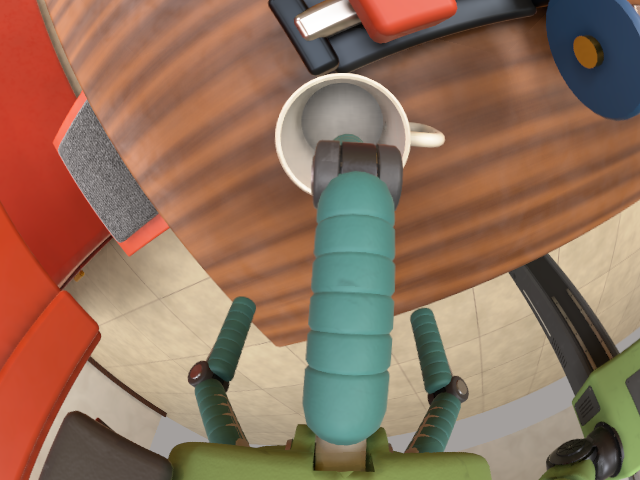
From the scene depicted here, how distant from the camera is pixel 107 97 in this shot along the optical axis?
0.232m

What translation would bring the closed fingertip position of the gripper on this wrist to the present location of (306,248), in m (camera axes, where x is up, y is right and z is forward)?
(0.004, -0.025, 0.203)

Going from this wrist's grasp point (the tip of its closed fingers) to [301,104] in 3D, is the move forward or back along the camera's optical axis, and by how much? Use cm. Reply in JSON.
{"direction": "forward", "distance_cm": 7.8}

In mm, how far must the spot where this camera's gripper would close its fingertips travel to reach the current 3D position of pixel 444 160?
204

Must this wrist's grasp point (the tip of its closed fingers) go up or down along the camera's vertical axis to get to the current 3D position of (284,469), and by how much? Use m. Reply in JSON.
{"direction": "down", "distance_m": 0.018}

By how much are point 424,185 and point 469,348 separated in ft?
6.004

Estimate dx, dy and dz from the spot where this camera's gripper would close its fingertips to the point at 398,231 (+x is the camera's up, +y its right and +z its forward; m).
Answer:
(0.025, 0.084, 0.180)

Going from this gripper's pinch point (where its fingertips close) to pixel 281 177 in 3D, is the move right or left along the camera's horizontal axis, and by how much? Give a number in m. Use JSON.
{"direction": "left", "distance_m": 0.050}

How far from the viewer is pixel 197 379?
10.0cm

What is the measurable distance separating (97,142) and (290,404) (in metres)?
2.526

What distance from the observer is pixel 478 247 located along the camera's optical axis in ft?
1.028

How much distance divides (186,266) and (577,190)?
1.572m

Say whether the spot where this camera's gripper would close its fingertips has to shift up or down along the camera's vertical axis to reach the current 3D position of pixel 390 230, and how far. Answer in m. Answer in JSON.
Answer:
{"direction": "up", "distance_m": 0.016}

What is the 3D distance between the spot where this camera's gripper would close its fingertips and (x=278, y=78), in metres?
0.202

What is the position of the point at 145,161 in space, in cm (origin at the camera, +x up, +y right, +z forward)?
(9.8, -21.8, 28.0)

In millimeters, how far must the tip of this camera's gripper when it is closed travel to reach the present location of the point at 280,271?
236

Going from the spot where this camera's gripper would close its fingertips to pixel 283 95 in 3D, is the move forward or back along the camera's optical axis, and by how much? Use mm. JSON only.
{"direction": "forward", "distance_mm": 107}

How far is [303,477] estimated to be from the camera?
0.027m

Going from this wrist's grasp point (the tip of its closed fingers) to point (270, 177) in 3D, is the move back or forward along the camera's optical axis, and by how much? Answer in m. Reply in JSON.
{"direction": "forward", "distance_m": 0.156}

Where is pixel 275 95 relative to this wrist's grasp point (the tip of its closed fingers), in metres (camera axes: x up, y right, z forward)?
(0.156, -0.052, 0.107)
